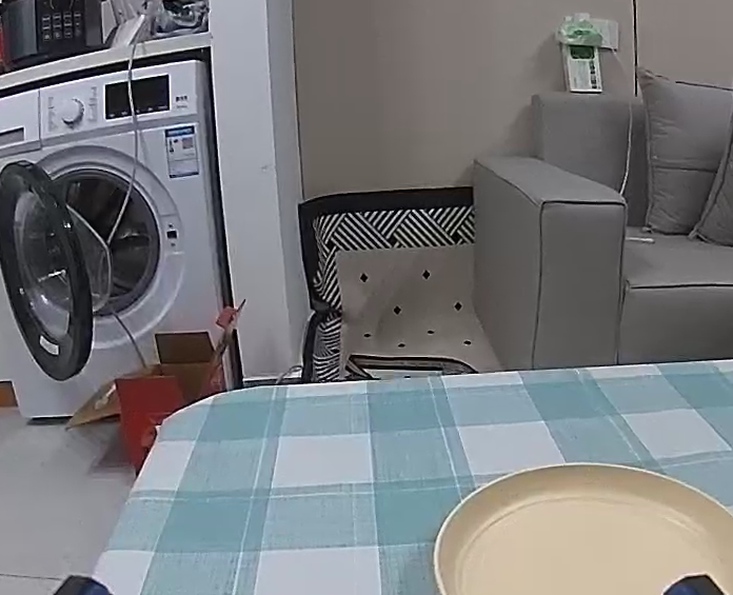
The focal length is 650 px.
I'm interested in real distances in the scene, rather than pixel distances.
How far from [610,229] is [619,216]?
0.032 metres

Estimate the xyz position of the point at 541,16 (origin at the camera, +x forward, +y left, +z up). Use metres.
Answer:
(1.799, -0.520, 0.875)

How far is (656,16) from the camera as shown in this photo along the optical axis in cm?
178.0

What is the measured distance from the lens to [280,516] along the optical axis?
42.9 centimetres

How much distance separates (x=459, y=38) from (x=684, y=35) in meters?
0.740

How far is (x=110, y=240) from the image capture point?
141.4cm

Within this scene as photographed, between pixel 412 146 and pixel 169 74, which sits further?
pixel 412 146

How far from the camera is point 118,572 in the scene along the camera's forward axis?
1.216 feet

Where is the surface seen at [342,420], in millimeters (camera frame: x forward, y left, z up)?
(561, 21, -108)

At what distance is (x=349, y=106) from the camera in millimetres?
1892

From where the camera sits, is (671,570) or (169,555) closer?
(671,570)

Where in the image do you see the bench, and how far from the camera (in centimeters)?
(353, 452), 50.7 centimeters

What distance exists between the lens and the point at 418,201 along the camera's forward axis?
1952 mm

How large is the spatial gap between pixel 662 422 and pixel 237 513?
1.205 ft

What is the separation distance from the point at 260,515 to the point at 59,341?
3.553 feet

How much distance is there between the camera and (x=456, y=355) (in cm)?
182.0

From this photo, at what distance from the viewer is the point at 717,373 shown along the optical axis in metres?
0.610

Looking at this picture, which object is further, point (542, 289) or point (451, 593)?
point (542, 289)
